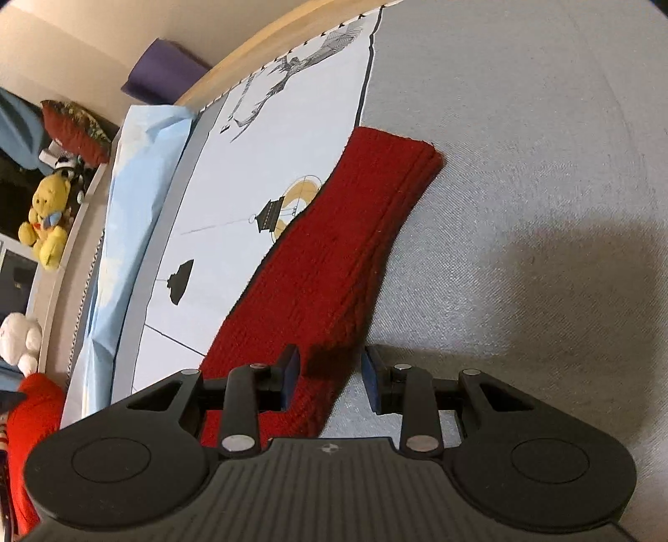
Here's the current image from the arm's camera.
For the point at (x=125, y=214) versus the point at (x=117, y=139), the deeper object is the point at (x=117, y=139).
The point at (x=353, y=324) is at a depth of 170 millimeters.
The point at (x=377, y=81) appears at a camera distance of 243 millimeters.
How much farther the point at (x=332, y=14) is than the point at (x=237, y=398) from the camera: 249 millimeters.
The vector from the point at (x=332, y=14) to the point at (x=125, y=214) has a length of 523 millimeters.
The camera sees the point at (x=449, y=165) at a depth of 171 millimeters.
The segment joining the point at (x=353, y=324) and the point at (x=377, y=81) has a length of 221 millimeters.
